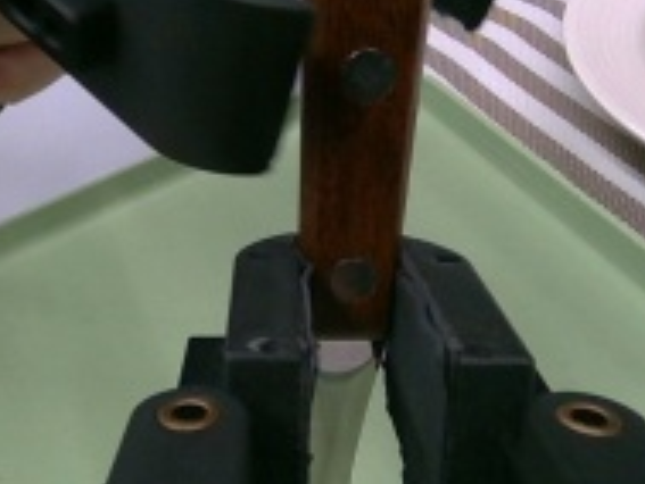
real distance the point at (394, 151) to the point at (93, 22):
3 cm
less depth (the point at (73, 165) vs the point at (585, 168)):
the point at (585, 168)
true distance the point at (76, 369) to the point at (73, 165):
12 cm
